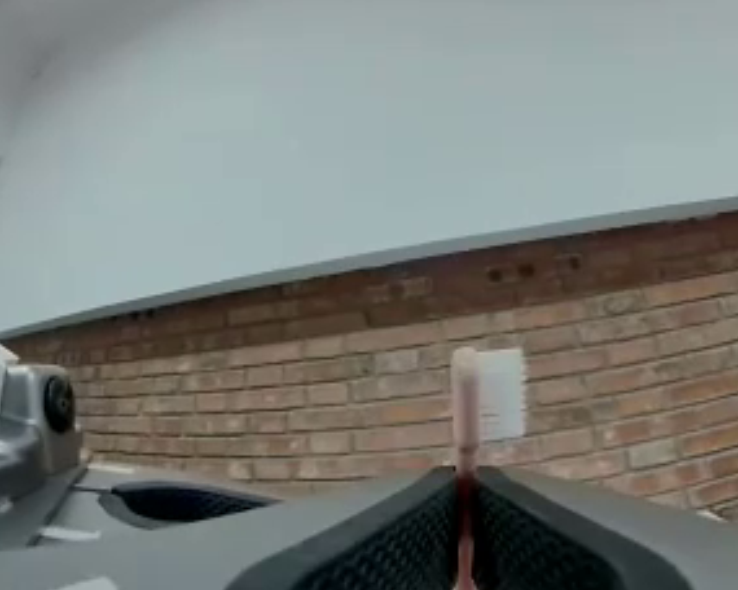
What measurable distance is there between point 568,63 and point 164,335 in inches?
52.90

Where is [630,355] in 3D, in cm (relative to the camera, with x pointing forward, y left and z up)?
(71.1, -55.0, -14.2)

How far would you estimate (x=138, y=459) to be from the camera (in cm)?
111.5

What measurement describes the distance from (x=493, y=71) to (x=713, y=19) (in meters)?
0.671

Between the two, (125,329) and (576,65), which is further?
(125,329)

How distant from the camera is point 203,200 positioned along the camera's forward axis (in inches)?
39.89

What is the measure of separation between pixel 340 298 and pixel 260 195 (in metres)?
0.320

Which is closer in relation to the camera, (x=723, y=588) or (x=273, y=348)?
(x=723, y=588)

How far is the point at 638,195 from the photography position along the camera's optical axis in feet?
2.143

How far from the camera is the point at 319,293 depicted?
1.017 metres

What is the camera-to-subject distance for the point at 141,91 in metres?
1.132

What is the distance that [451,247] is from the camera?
821 mm

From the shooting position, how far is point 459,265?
0.901m

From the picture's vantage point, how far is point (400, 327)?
0.920 m

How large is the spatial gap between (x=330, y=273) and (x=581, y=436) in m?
0.674

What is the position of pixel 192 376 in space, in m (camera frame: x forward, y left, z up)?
(1.105, 0.498, -0.228)

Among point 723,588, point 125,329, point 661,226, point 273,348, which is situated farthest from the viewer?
point 125,329

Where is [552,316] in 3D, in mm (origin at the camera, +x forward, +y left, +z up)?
(795, -400, -54)

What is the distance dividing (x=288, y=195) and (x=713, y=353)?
1.043m

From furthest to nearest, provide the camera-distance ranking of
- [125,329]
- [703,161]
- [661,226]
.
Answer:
[125,329] → [661,226] → [703,161]

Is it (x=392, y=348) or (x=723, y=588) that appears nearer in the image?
(x=723, y=588)

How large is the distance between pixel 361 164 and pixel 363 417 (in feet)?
1.908

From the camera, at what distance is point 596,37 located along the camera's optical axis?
0.742m
